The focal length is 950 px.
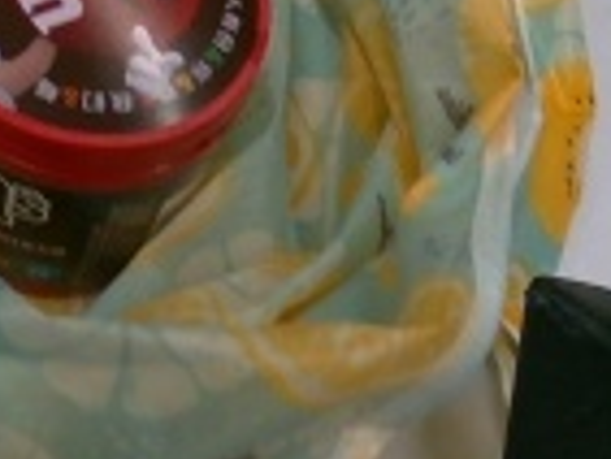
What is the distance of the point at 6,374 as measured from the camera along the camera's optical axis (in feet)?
0.473

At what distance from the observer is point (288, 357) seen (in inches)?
6.18

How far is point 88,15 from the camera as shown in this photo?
160 millimetres

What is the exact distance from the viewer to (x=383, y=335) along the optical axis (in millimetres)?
167

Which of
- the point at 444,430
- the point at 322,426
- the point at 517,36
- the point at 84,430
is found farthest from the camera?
the point at 444,430

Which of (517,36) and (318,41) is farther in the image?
(318,41)

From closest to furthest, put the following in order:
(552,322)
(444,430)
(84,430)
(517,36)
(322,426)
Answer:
(552,322)
(84,430)
(322,426)
(517,36)
(444,430)

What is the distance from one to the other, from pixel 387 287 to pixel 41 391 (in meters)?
0.070

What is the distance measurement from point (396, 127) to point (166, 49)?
0.084 m

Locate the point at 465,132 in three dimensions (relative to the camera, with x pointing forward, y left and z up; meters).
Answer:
(0.213, -0.032, 0.020)

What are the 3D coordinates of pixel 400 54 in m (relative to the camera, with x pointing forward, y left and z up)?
(0.222, -0.020, 0.039)

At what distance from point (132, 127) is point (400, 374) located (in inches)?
2.45

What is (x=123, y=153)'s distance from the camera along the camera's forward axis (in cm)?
15.6

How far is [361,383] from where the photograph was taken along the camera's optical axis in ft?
0.540

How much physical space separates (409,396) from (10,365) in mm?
70

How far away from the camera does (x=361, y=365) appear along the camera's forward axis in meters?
0.164

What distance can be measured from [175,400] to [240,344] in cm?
1.4

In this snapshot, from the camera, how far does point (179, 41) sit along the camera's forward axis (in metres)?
0.164

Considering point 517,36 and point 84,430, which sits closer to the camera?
point 84,430

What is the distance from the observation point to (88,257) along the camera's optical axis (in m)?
0.183

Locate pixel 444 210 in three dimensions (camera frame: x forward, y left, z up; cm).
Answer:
(19.8, -2.6, 0.4)

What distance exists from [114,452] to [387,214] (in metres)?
0.081

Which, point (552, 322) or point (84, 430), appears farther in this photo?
point (84, 430)
